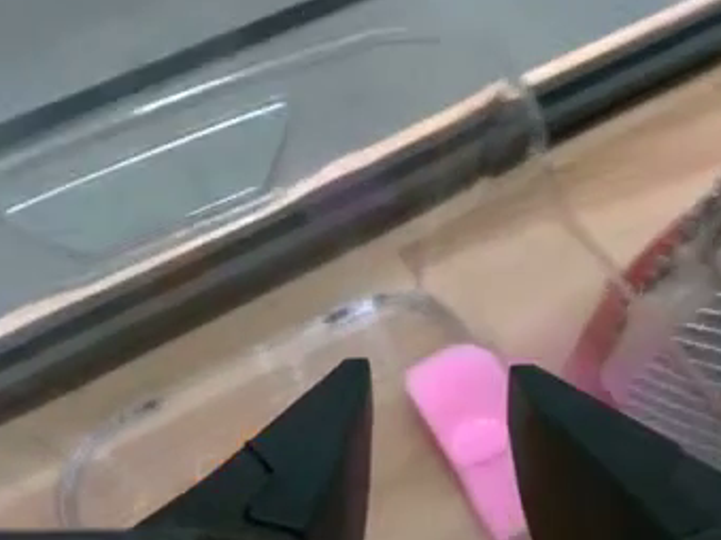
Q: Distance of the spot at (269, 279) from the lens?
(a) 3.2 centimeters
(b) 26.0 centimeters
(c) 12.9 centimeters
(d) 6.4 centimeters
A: (b)
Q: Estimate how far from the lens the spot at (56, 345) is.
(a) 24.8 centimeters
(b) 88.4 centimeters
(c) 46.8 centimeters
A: (a)
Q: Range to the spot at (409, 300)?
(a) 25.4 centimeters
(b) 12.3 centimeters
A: (a)
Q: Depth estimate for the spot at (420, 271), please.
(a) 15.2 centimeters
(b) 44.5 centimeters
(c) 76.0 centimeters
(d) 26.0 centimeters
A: (d)
